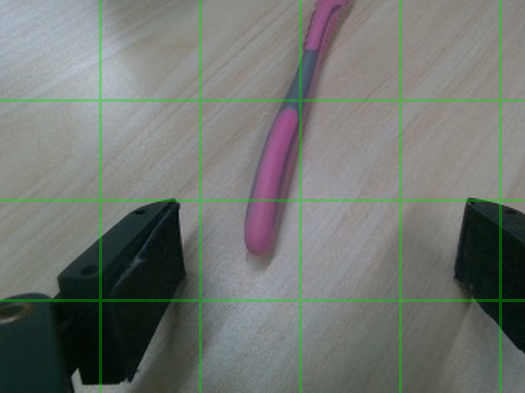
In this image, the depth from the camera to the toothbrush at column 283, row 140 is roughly 11.1 centimeters.
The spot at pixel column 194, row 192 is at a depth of 11.8 centimeters.
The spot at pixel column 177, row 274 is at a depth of 9.6 centimeters.
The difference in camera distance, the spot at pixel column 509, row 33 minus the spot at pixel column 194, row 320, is 5.1 centimeters.
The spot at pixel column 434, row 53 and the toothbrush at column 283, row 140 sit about 8.5 centimeters from each other.
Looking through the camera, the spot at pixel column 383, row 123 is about 12.8 centimeters away.
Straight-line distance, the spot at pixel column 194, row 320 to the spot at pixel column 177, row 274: 1.4 centimeters.
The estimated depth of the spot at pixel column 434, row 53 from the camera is 14.5 centimeters.
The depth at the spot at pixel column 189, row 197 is 11.7 centimeters.
